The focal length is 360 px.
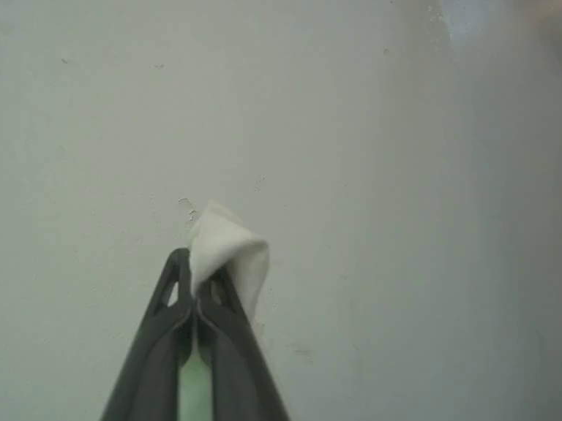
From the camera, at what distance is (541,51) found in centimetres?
51.2

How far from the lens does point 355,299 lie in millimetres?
338

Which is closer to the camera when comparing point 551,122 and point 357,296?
point 357,296

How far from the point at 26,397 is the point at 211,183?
0.209 meters

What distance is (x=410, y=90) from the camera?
0.400 m

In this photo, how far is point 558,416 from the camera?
432 mm

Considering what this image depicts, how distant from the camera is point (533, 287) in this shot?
44.2 centimetres

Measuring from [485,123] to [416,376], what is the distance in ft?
0.925

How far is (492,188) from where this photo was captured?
0.431 m

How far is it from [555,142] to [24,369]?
1.974 ft

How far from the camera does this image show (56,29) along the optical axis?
0.266 meters

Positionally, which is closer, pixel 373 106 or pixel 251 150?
pixel 251 150

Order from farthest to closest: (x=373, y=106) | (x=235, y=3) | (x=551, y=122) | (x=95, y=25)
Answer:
(x=551, y=122) > (x=373, y=106) > (x=235, y=3) > (x=95, y=25)

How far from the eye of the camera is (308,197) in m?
0.329

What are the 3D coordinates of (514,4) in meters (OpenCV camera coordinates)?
(0.293, -0.262, 0.515)

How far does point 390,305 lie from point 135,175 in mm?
258

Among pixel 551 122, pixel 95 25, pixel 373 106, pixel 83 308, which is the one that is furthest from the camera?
pixel 551 122

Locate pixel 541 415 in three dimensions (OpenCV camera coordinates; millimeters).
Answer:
(282, 224, 421)

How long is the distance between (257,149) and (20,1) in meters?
0.240

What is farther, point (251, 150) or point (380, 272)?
point (380, 272)

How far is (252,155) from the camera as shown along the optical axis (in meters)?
0.311

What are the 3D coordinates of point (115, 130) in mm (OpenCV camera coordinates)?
(-127, -63, 263)

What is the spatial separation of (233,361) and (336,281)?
27.3 centimetres
